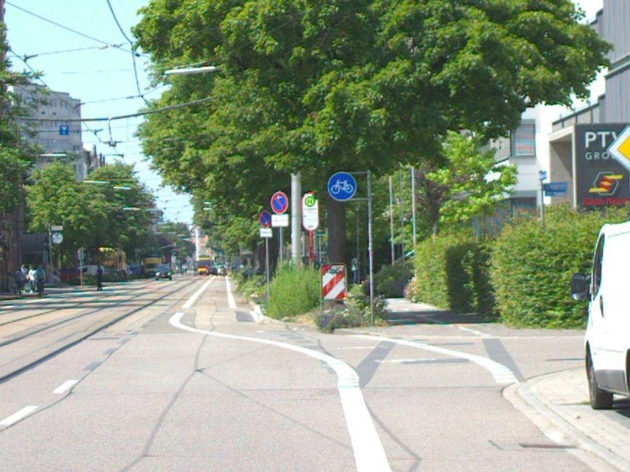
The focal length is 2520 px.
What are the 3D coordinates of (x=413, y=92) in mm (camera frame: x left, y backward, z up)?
(-2087, -53653, 3042)

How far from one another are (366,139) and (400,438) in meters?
30.4

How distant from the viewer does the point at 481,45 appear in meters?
53.6

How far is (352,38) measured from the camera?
180 ft

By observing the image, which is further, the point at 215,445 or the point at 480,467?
the point at 215,445

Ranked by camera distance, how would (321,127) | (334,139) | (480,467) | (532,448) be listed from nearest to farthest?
(480,467) → (532,448) → (334,139) → (321,127)

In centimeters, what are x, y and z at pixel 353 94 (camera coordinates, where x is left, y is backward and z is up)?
(-81, -5224, 291)

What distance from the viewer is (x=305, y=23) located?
54.7 meters

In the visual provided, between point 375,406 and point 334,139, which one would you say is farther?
point 334,139

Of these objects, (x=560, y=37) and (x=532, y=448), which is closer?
(x=532, y=448)

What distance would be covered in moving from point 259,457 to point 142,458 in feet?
3.19

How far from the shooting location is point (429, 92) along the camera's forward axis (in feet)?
175

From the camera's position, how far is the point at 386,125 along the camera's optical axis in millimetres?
52216

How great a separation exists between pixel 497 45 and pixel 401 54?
218 cm

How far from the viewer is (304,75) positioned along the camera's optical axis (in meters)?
55.2

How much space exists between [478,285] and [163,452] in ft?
145

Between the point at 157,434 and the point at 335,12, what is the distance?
32081mm

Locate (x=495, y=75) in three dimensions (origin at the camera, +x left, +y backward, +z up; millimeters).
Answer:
(-3789, -53112, 3335)

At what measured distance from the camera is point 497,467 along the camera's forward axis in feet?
64.8

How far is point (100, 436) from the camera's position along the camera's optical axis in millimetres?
22427

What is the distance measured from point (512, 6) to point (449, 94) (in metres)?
2.86

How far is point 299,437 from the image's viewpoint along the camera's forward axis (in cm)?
2248

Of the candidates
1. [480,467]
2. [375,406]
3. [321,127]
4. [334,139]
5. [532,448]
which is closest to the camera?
[480,467]
